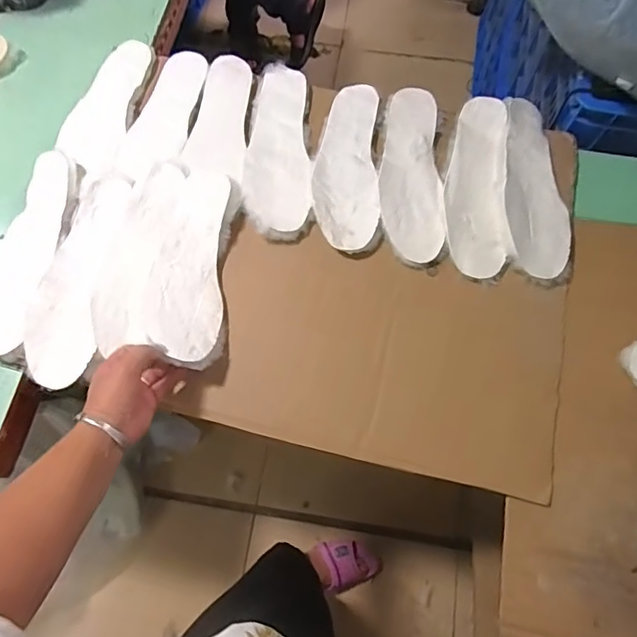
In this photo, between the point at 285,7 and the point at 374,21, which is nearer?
the point at 285,7

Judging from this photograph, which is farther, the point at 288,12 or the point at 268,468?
the point at 288,12

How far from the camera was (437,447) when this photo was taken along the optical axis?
581 mm

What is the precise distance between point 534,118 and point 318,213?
13.18 inches

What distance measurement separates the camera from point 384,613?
1.175m

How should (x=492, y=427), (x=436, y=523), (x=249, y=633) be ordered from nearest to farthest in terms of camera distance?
(x=249, y=633), (x=492, y=427), (x=436, y=523)

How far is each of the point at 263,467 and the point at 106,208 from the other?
0.804 metres

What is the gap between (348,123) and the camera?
0.713m

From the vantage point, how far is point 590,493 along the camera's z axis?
1.804 ft

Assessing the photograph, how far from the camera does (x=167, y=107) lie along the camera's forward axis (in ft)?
2.378

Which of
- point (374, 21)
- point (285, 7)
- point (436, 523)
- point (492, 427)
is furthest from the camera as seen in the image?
point (374, 21)

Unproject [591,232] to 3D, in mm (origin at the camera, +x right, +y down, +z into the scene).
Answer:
(361, -114, 671)

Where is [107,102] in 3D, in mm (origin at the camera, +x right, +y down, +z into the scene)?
(-302, -310, 728)

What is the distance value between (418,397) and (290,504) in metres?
0.762

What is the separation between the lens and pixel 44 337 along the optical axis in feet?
1.960

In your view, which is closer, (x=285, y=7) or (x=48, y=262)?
(x=48, y=262)

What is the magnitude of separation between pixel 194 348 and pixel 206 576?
0.847m

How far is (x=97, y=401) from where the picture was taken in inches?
19.37

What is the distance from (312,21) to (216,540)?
149.1 cm

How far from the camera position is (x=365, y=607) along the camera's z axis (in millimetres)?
1198

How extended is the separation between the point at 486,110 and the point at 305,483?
0.921m

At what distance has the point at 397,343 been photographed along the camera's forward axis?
24.46 inches

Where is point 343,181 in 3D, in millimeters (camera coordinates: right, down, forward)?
(33, -183, 675)
